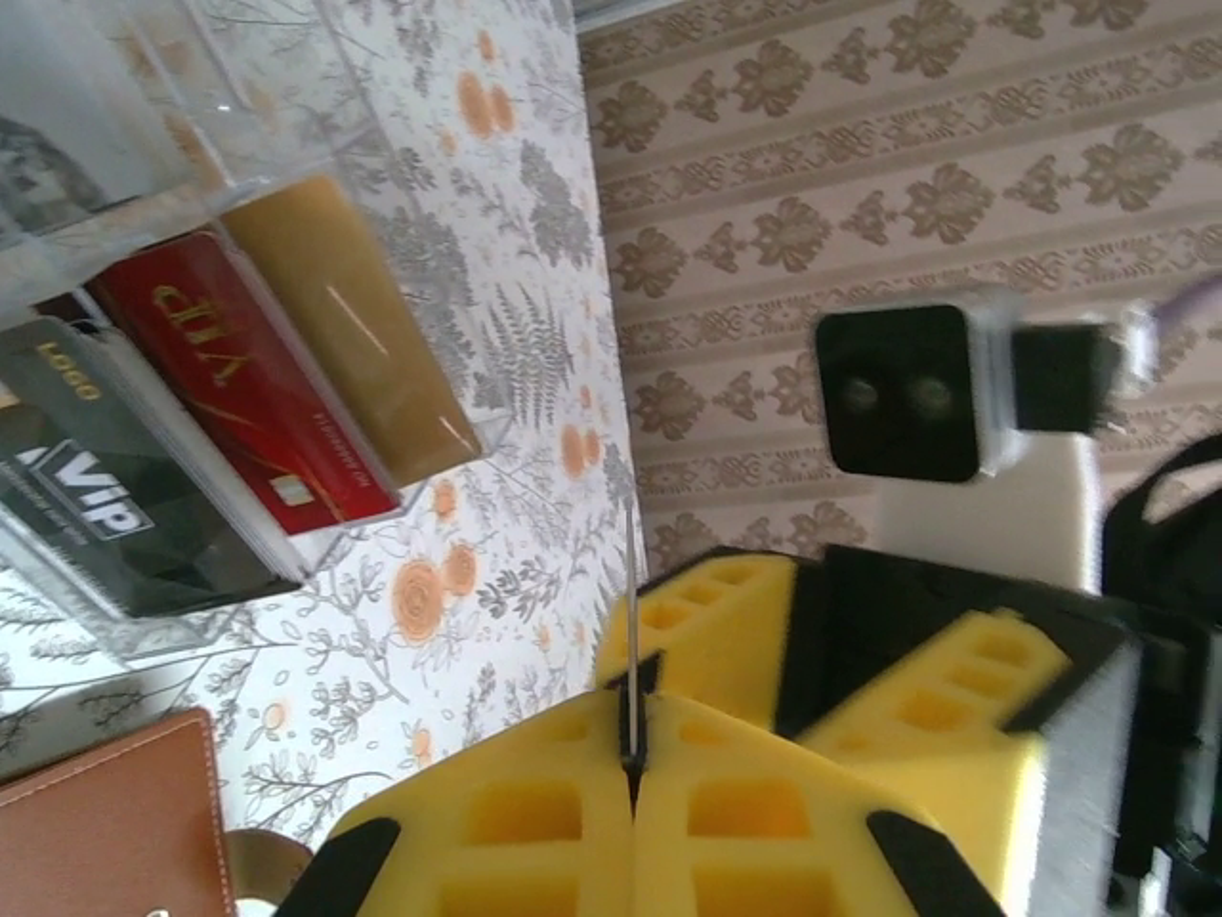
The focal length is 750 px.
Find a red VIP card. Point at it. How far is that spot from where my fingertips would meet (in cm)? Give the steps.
Where the fingertips would meet: pixel (631, 732), depth ≈ 9.4 cm
Red VIP card: pixel (184, 297), depth ≈ 17.8 cm
Ahead = object depth - fingertip depth = 17.8 - 9.4 = 8.4 cm
Right of the fingertips ≈ -10.7 cm
Down from the fingertips ≈ -7.4 cm
Total distance = √(ahead² + right² + down²) = √(8.4² + (-10.7)² + (-7.4)²) = 15.5 cm
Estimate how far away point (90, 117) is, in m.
0.157
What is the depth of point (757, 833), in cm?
7.1
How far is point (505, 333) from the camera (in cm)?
47.0
